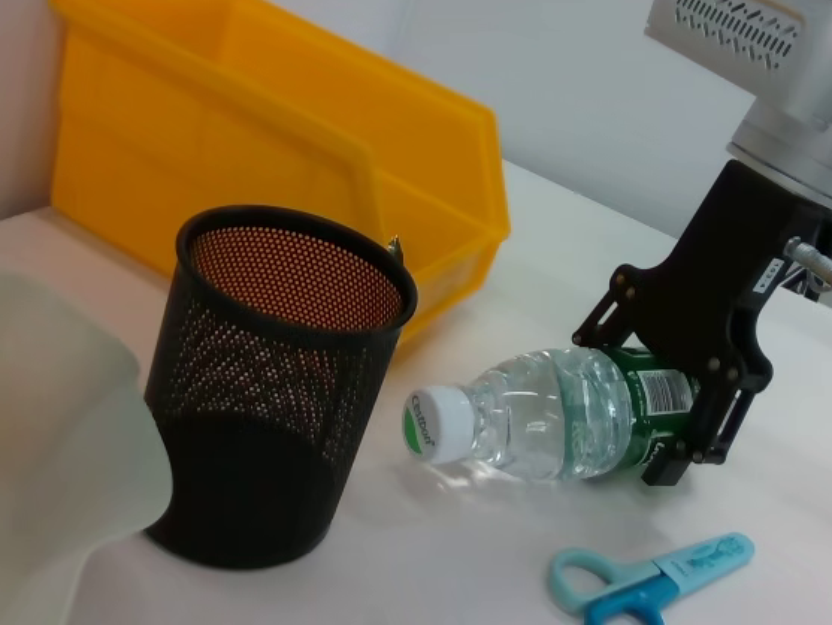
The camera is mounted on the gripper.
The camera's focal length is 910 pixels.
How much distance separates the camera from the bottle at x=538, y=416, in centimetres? 40.0
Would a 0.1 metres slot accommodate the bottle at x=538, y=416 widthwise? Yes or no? Yes
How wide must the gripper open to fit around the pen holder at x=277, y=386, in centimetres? 7.5
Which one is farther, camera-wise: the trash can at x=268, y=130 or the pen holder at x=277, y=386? trash can
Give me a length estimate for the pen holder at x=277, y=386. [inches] 5.1
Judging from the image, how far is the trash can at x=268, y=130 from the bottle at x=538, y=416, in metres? 0.174
